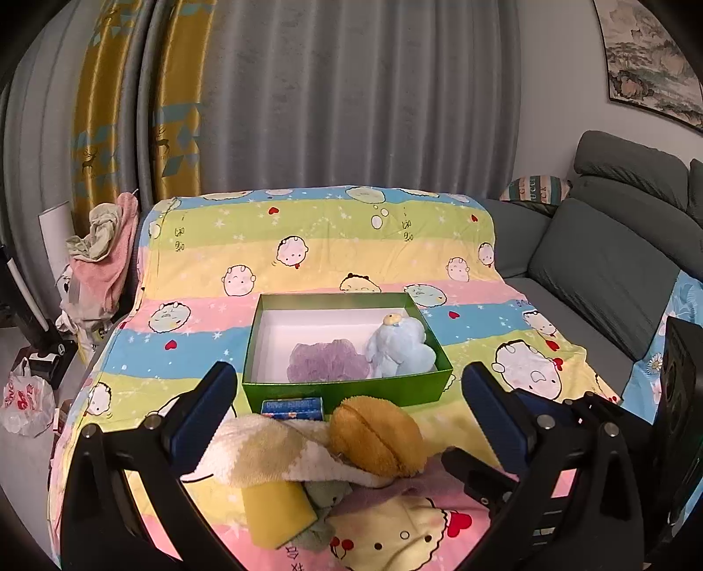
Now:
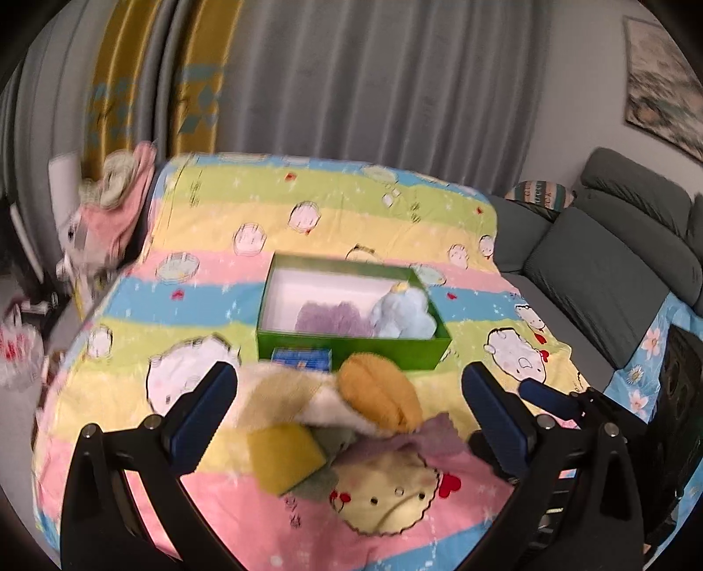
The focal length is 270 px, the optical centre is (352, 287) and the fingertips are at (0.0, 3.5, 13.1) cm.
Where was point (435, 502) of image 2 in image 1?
[444, 542]
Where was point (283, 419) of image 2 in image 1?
[273, 476]
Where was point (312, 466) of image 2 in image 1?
[304, 522]
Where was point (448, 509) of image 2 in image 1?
[459, 547]
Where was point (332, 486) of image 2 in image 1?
[331, 536]
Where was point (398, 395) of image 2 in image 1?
[397, 436]
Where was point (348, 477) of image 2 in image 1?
[348, 525]
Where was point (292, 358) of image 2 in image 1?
[281, 409]
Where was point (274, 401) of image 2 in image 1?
[263, 458]
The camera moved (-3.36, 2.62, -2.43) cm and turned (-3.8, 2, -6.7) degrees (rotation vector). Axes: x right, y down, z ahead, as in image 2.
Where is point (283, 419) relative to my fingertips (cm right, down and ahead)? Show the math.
Same point in image 1: (273, 476)
Lens distortion: too large to triangulate
Estimated depth ≈ 22.0 cm
Right of the camera ≈ -6.3 cm
Down from the camera ≈ 12.0 cm
From the fingertips = (right, down, depth) − fingertips = (-6.3, 12.0, 22.0) − (0.0, 3.5, 13.1) = (-6.3, 8.5, 8.9) cm
Between the fingers? no
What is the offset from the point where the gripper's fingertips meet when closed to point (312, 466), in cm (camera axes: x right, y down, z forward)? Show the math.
Same point in image 1: (304, 522)
Lens distortion: too large to triangulate
Estimated depth ≈ 19.2 cm
Right of the camera ≈ -3.4 cm
Down from the camera ≈ 15.3 cm
From the fingertips = (right, down, depth) − fingertips = (-3.4, 15.3, 19.2) − (0.0, 3.5, 13.1) = (-3.4, 11.8, 6.1) cm
Between the fingers? no
